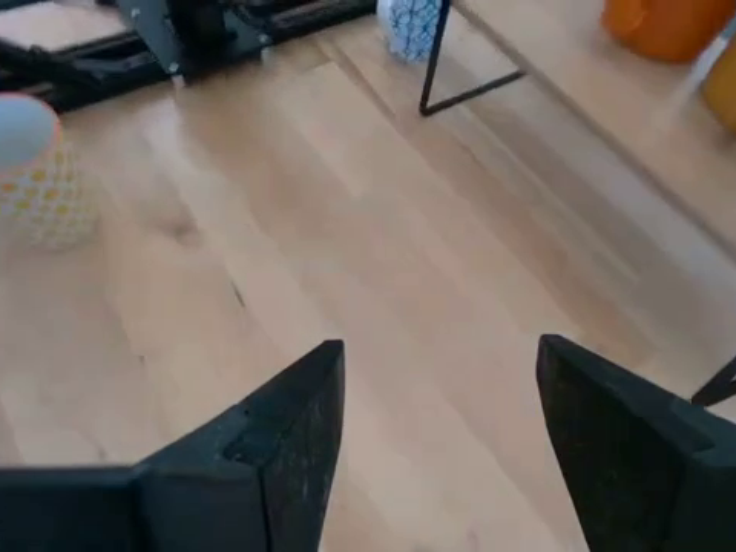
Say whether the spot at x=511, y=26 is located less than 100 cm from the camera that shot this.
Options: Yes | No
Yes
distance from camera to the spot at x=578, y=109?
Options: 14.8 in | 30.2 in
14.8 in
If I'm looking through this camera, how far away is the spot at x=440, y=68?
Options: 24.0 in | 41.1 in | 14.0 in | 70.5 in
24.0 in
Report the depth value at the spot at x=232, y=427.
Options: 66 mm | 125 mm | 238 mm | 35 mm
66 mm
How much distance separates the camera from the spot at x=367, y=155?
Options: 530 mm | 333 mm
530 mm
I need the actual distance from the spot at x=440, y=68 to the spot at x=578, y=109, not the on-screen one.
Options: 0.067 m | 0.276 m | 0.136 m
0.276 m
